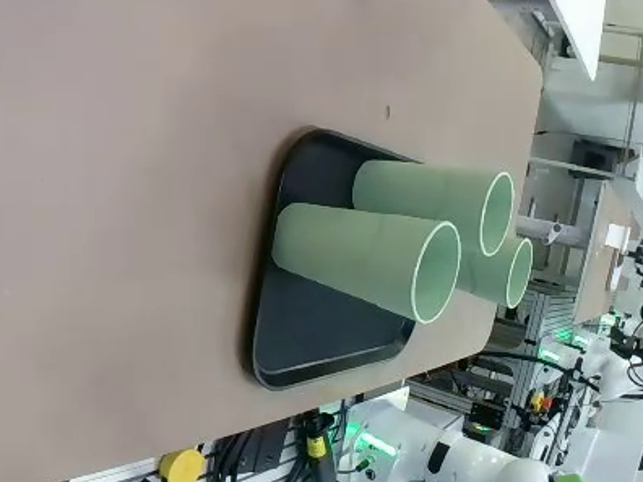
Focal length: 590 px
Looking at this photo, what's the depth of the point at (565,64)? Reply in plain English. The estimated depth of the point at (565,64) from the camera is 3.84 metres.
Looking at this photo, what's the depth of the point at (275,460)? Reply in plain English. The estimated depth of the point at (275,460) from the camera is 0.86 metres.
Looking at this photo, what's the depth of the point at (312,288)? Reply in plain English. The estimated depth of the point at (312,288) from the camera is 0.61 metres.
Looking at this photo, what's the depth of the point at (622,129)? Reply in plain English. The estimated depth of the point at (622,129) from the camera is 4.00 metres.
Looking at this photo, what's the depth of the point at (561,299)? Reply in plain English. The estimated depth of the point at (561,299) from the camera is 2.46 metres.
